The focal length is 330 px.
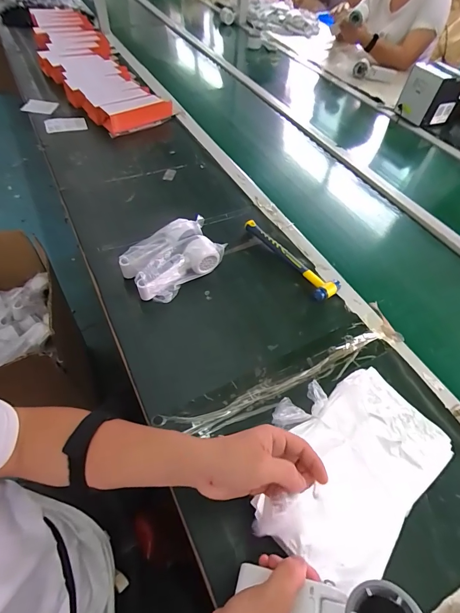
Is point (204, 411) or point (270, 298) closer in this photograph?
point (204, 411)

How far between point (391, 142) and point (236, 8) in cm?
121.9

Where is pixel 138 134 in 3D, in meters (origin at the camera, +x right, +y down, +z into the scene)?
(-0.270, -0.507, 0.981)

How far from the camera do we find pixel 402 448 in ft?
1.375

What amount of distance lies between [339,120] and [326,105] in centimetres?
10.2

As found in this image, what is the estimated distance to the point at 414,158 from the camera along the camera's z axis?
125.1cm

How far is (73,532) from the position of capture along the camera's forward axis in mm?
483

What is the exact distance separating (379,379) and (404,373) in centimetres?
9.9

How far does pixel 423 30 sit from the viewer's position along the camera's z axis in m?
1.357

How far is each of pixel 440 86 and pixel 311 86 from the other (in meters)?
0.739

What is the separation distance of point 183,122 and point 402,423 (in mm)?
1001

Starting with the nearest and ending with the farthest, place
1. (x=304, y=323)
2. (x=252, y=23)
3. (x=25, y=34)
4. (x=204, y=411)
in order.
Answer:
(x=204, y=411), (x=304, y=323), (x=25, y=34), (x=252, y=23)

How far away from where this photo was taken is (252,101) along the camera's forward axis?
1337mm

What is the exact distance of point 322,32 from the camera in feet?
5.438

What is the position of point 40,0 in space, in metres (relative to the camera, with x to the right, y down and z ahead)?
(-0.930, -1.499, 1.630)

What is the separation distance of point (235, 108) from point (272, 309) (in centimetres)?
115.9

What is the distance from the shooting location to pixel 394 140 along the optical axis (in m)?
1.209

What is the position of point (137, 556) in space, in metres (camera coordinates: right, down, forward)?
(-0.142, 0.383, 0.510)

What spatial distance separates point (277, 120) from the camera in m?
1.201

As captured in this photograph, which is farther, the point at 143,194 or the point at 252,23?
the point at 252,23

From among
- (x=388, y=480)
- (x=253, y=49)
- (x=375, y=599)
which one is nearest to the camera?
(x=375, y=599)

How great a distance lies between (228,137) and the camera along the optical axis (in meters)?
1.268

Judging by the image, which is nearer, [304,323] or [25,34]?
[304,323]
